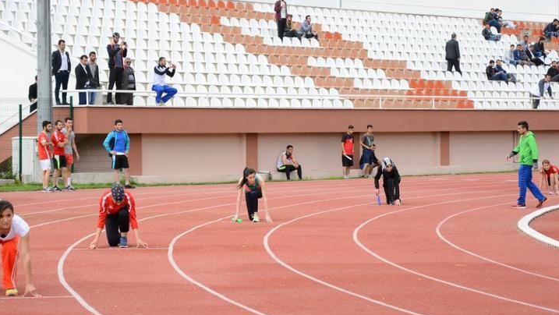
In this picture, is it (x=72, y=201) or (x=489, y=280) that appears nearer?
(x=489, y=280)

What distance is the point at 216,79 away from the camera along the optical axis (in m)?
29.8

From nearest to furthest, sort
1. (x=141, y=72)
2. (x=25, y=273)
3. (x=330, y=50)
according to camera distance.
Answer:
(x=25, y=273)
(x=141, y=72)
(x=330, y=50)

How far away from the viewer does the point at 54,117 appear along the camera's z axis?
79.8 feet

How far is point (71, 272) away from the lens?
35.1 ft

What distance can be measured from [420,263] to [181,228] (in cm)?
490

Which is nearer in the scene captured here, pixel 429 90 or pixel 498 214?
pixel 498 214

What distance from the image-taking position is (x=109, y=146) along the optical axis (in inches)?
899

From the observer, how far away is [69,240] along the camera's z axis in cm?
1351

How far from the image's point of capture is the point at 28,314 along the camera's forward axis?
844 centimetres

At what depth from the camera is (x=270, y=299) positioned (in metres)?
9.28

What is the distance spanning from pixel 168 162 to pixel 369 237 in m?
13.1

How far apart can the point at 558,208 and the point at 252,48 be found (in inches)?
636

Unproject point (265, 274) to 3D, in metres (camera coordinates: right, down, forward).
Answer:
(-0.16, 1.35, 10.83)

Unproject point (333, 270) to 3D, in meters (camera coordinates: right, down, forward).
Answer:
(0.64, 1.35, 11.18)

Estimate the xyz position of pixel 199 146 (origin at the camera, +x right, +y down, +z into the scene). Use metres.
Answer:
(-2.35, -0.31, 27.42)

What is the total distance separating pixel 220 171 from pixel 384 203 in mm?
8535

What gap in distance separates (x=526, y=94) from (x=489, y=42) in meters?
4.38

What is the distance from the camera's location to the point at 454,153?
111 feet

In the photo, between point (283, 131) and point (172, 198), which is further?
point (283, 131)

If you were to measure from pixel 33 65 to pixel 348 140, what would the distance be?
9.68 m

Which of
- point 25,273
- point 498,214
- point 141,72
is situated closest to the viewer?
point 25,273

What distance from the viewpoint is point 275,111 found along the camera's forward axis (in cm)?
2860
